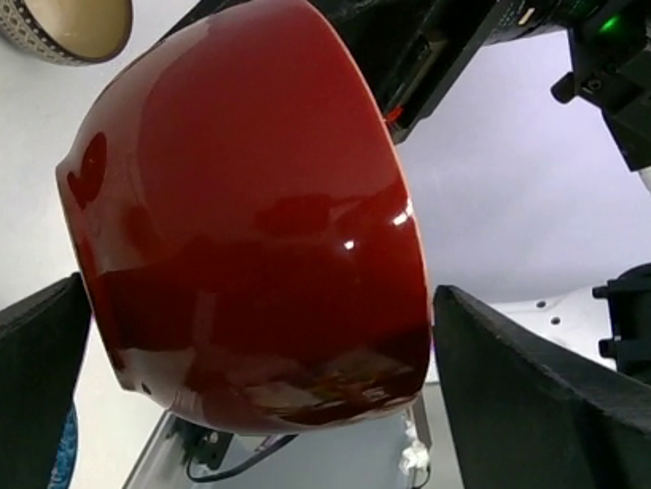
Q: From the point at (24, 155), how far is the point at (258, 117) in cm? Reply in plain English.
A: About 36.8 centimetres.
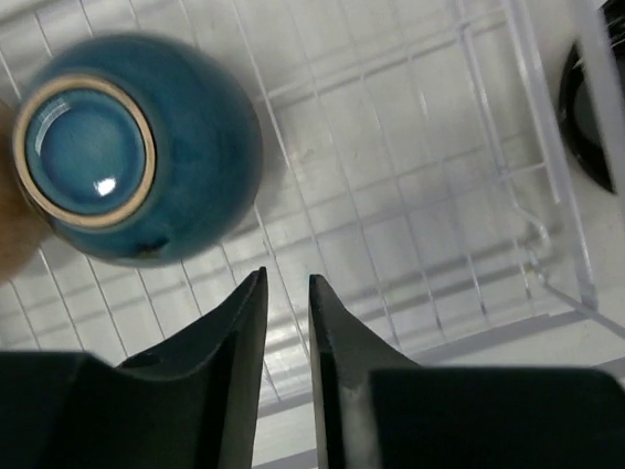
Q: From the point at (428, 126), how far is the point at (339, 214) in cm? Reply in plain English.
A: About 8.0 centimetres.
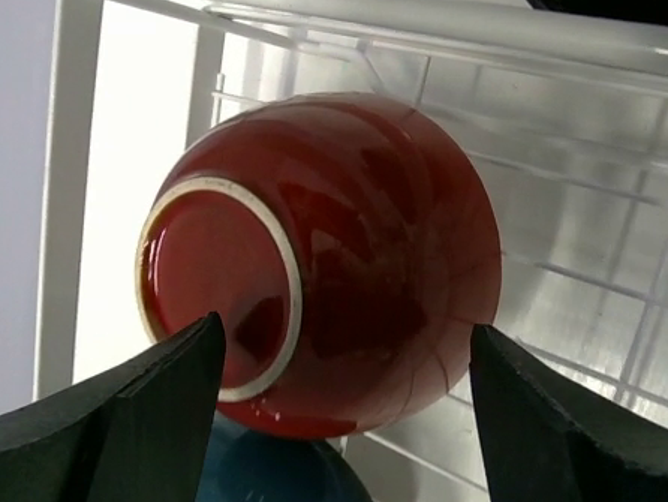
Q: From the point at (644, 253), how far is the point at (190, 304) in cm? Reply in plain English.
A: About 15.0 centimetres.
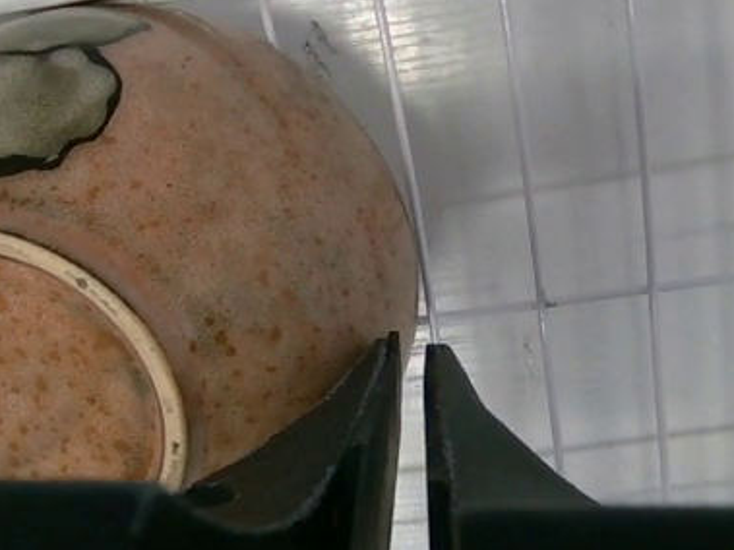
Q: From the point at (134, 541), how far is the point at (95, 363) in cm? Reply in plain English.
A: About 10.0 centimetres.
